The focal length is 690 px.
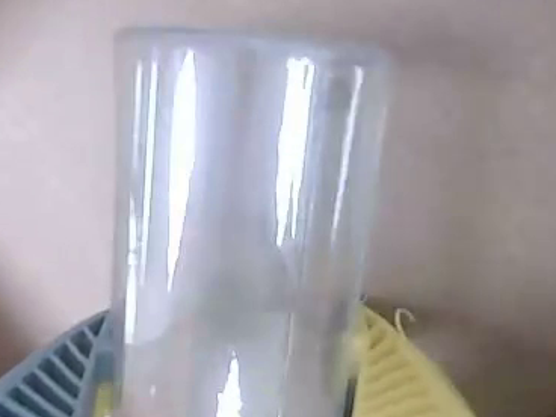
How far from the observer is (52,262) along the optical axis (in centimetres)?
17.4

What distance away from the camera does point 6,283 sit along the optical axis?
178 mm

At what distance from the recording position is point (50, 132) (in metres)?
0.169

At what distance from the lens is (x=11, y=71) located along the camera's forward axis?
169 mm

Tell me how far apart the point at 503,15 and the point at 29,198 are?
118 mm

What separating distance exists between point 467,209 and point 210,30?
0.067 m

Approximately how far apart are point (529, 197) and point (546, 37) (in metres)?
0.032

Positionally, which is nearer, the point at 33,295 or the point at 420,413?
the point at 420,413

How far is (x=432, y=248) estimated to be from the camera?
156 millimetres

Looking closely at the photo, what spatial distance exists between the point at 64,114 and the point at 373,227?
80 mm

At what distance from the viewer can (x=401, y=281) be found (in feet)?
0.521

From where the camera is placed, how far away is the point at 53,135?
0.555 feet

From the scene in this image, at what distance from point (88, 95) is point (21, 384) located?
7.7 cm

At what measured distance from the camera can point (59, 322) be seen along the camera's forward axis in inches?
6.98

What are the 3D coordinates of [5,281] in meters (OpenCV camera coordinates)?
(-0.073, 0.020, 0.178)

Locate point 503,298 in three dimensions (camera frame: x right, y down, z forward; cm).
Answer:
(4.9, 2.0, 15.5)

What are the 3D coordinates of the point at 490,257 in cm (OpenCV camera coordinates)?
(4.6, 1.1, 15.3)

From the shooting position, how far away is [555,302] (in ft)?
0.500

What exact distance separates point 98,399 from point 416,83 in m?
0.091

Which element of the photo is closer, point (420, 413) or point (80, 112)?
point (420, 413)

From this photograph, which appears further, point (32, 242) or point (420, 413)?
point (32, 242)
